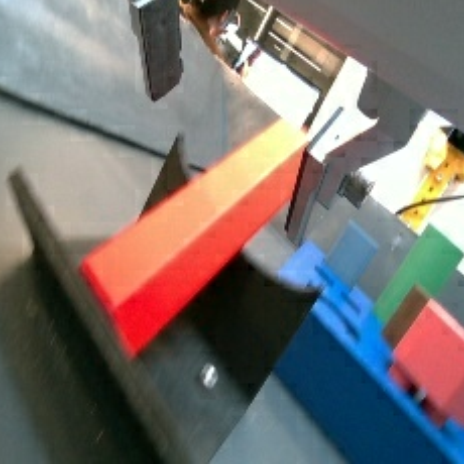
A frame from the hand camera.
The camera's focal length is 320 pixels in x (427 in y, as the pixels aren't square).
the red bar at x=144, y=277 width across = 4 centimetres
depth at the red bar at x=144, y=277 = 13 centimetres
